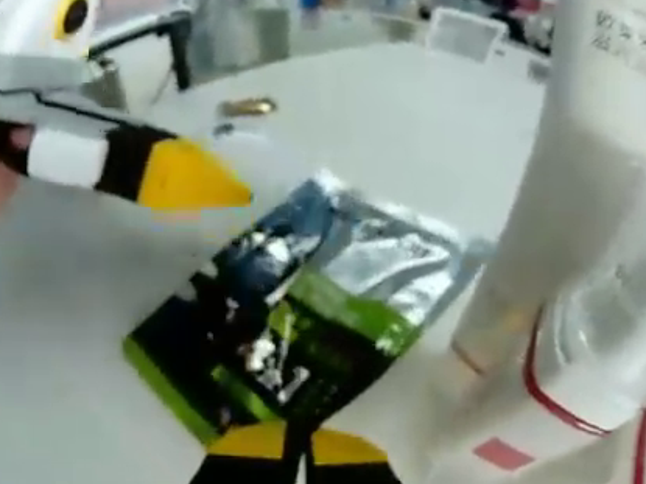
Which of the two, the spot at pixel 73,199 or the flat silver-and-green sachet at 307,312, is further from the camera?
spot at pixel 73,199
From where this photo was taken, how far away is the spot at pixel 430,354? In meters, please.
0.142
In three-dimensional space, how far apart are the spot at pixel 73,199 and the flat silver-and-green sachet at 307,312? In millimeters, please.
237
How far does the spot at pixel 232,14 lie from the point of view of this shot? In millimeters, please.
2740
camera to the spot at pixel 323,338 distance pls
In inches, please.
5.5
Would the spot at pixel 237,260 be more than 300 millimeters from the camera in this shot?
No.
